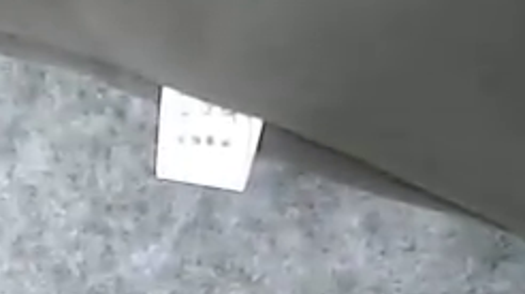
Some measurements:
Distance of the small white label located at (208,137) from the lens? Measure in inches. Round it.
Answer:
6 inches
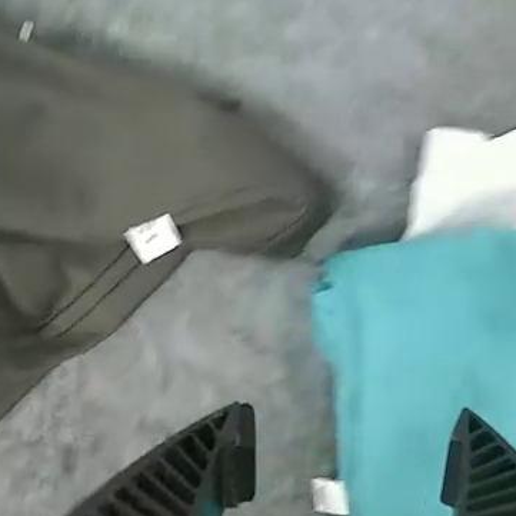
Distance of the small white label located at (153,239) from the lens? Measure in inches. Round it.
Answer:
10 inches
